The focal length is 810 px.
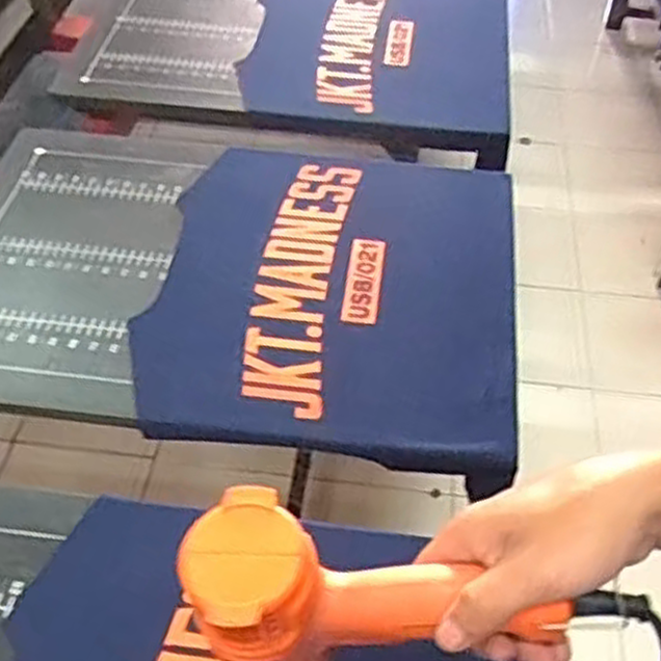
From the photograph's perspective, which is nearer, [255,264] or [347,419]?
[347,419]

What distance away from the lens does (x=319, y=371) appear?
0.77m

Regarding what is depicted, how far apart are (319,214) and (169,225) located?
0.17m

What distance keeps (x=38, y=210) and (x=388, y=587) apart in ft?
2.34

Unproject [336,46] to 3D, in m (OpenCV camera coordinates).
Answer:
(0.009, -0.425, 1.200)

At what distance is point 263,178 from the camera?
38.44 inches

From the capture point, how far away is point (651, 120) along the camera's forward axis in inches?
101.15

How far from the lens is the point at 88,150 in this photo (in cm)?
100.0

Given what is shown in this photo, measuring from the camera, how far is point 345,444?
0.72 m

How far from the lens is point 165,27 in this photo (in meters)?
1.22

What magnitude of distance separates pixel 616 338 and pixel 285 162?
1.31 metres

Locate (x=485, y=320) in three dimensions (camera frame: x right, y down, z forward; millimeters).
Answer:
(156, -10, 810)

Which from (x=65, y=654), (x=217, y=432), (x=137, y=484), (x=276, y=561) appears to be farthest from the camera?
(x=137, y=484)

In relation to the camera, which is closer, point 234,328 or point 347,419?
point 347,419

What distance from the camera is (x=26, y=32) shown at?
3.837ft

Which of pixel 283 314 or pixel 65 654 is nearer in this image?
pixel 65 654

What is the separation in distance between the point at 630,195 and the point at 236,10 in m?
1.54

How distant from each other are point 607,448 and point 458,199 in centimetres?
108.8

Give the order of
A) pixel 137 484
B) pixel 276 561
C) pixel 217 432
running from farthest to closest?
pixel 137 484 > pixel 217 432 > pixel 276 561

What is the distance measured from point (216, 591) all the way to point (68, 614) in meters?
0.29

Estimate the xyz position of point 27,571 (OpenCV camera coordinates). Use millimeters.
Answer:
(-234, 186, 631)

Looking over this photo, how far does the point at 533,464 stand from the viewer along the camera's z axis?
1.71 meters

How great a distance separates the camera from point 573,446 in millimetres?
1749
